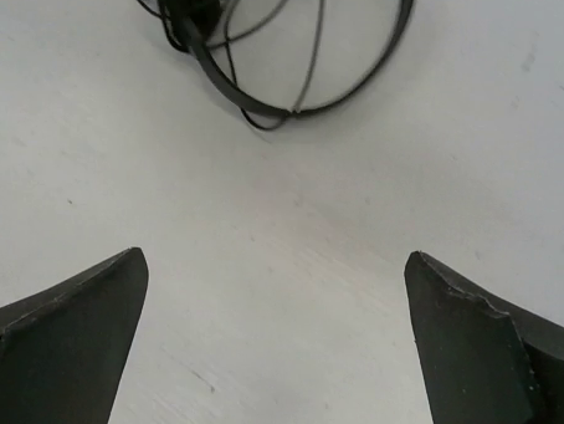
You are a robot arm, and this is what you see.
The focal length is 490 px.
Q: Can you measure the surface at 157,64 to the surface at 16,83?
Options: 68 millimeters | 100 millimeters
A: 100 millimeters
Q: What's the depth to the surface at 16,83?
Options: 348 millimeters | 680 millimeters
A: 348 millimeters
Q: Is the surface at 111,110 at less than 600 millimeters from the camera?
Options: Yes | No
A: Yes
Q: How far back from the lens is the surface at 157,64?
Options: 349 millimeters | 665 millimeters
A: 349 millimeters
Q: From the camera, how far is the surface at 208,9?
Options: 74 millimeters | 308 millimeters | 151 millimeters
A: 308 millimeters
